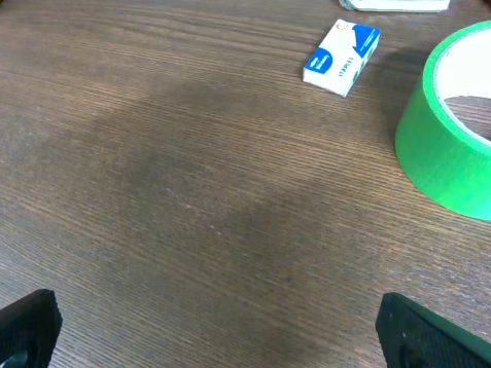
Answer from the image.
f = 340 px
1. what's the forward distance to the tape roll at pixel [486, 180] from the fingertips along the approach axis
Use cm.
Roughly 6.5 centimetres.
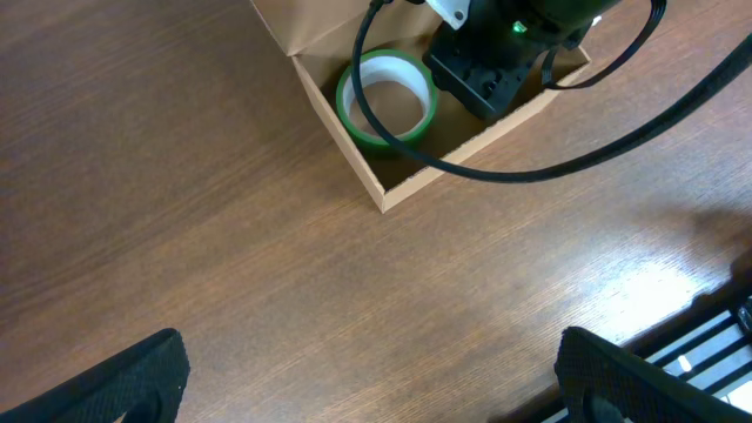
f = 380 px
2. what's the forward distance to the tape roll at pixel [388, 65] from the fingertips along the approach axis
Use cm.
Roughly 32.7 centimetres.
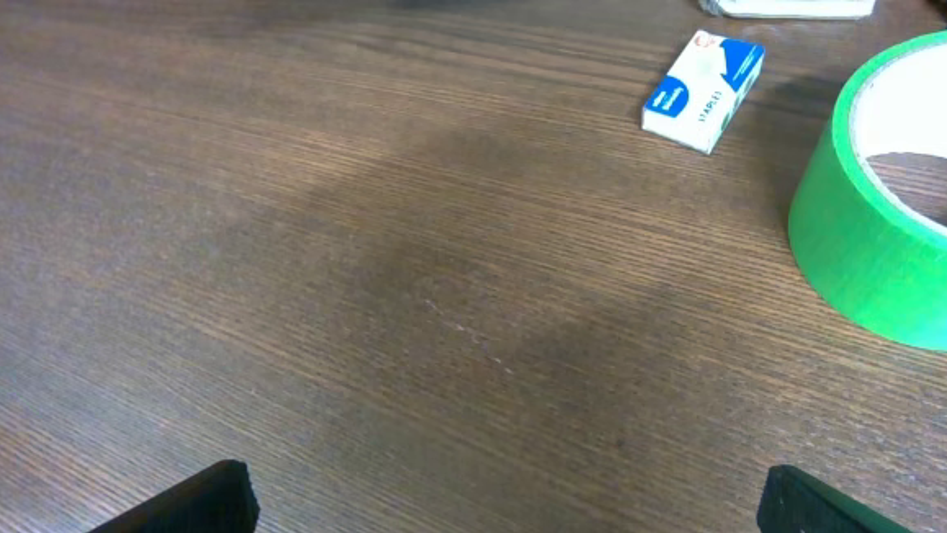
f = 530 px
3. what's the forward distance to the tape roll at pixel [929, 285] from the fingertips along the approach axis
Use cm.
Roughly 6.5 centimetres.
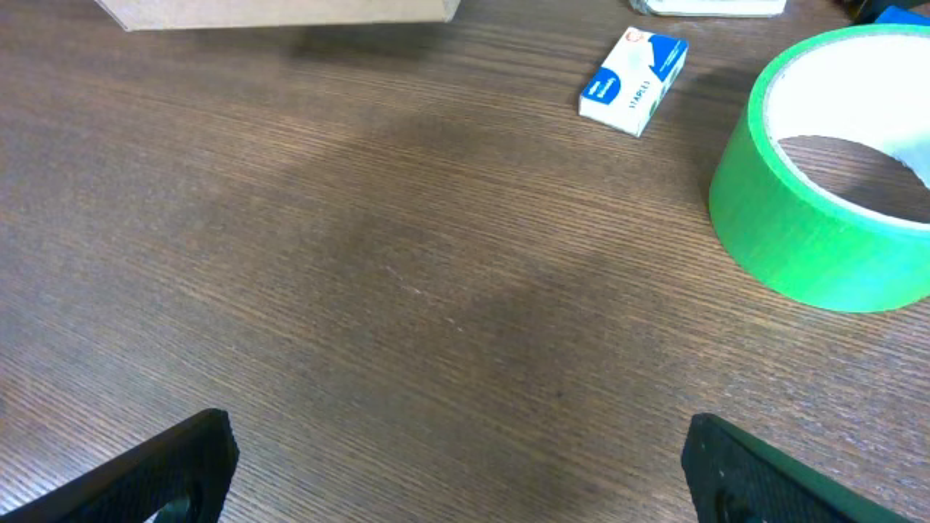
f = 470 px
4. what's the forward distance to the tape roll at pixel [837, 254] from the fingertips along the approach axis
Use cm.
Roughly 6.5 centimetres.
